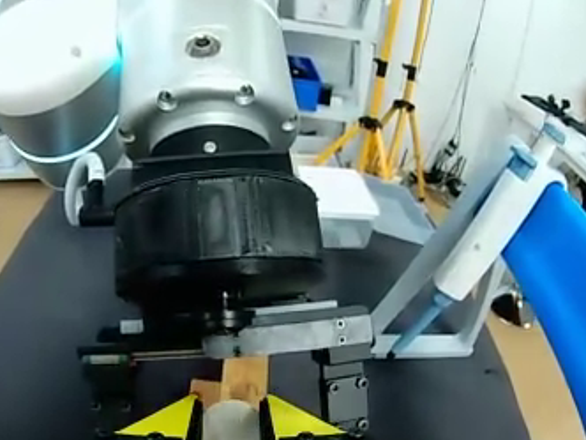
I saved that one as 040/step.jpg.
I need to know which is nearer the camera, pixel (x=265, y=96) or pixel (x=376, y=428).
pixel (x=265, y=96)

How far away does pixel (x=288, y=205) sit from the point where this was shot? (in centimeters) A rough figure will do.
10

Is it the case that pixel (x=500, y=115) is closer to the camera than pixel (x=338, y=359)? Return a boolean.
false

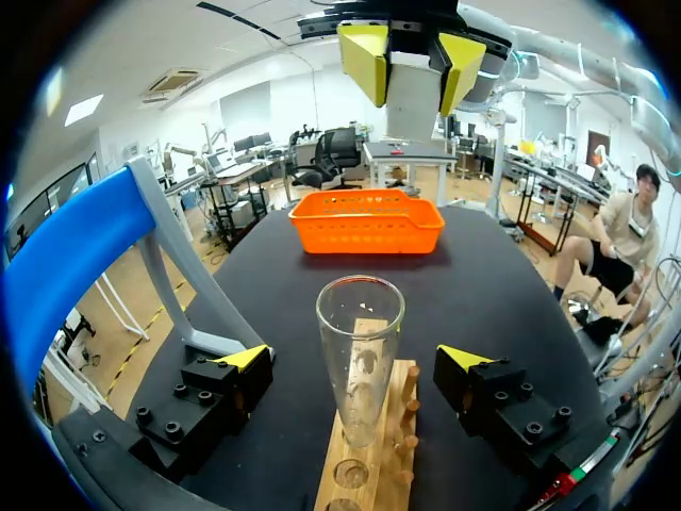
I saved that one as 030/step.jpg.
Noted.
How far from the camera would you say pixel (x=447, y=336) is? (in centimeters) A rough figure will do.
27

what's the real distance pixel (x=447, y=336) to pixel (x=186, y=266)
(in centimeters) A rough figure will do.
31

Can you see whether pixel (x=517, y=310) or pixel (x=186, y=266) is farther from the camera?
pixel (x=517, y=310)

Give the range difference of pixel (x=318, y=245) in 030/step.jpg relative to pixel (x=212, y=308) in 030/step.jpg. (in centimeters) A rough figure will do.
25

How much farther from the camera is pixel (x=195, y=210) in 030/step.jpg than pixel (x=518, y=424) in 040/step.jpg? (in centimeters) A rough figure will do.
321

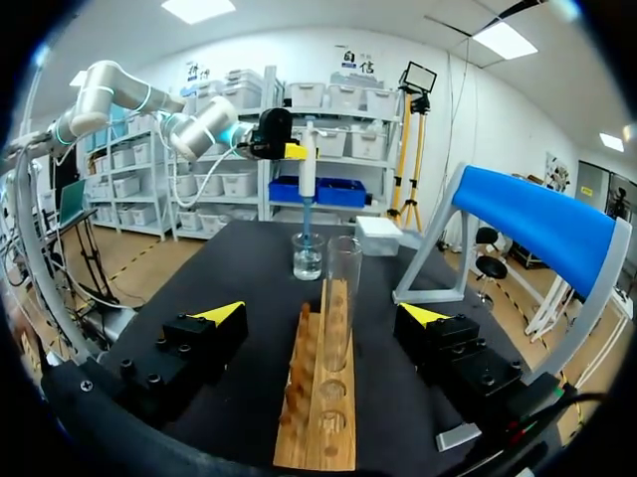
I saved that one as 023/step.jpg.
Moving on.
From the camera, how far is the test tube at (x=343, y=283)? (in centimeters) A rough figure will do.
12

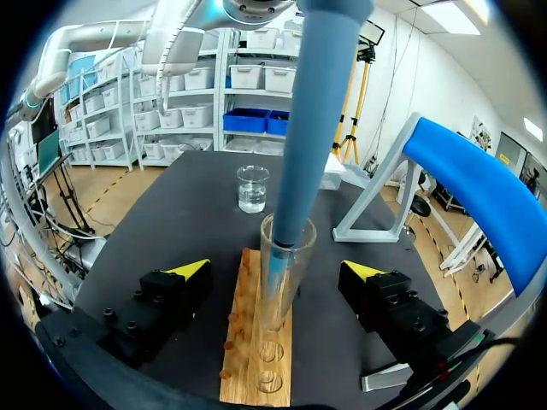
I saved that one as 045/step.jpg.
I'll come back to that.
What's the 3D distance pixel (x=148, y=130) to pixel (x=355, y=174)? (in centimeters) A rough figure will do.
219

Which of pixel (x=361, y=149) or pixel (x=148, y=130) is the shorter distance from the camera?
pixel (x=148, y=130)

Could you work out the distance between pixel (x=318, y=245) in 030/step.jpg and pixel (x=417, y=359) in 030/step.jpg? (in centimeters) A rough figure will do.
29

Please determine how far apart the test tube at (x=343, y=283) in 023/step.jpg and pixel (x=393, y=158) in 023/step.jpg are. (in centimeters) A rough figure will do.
217

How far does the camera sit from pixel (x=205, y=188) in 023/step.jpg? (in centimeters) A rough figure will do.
184

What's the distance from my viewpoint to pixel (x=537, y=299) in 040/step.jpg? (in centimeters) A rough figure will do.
20

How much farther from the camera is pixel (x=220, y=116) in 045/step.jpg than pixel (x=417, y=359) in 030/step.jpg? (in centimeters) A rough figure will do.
133

